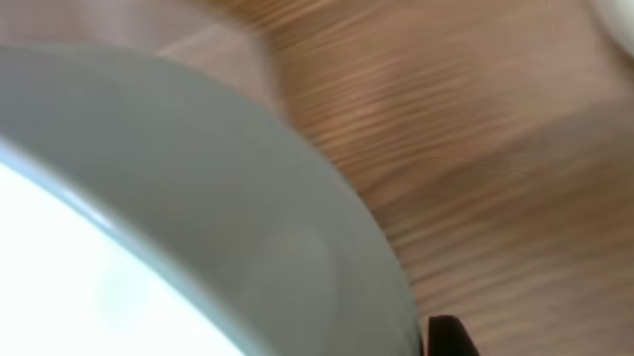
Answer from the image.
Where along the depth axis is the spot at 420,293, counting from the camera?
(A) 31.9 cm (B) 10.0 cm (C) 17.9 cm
A

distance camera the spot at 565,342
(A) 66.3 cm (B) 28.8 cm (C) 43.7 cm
B

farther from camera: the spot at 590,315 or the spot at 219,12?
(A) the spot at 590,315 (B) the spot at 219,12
B

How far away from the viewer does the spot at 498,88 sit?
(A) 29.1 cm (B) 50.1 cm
A

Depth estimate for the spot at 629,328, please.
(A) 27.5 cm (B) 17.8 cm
A

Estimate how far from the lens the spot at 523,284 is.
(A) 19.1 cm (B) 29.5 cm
B

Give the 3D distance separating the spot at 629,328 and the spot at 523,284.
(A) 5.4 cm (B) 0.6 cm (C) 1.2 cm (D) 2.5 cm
A

